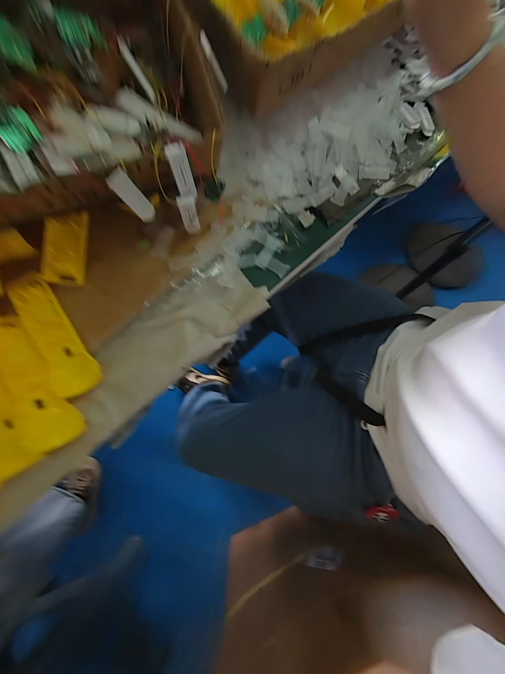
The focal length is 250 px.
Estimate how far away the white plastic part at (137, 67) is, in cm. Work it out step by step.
Edges: (116, 37), (156, 104)
Physical span ≈ 8.6 cm
Apparent span = √((156 - 116)² + (104 - 37)²) = 78 px
Depth = focal length · physical span / apparent span = 250 · 8.6 / 78 = 27.6 cm
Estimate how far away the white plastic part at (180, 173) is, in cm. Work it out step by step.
Edges: (173, 142), (187, 197)
Physical span ≈ 6.3 cm
Apparent span = √((187 - 173)² + (197 - 142)²) = 57 px
Depth = focal length · physical span / apparent span = 250 · 6.3 / 57 = 27.6 cm
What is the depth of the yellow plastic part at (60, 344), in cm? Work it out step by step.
Edges: (24, 277), (85, 393)
Physical span ≈ 16.1 cm
Apparent span = √((85 - 24)² + (393 - 277)²) = 131 px
Depth = focal length · physical span / apparent span = 250 · 16.1 / 131 = 30.7 cm
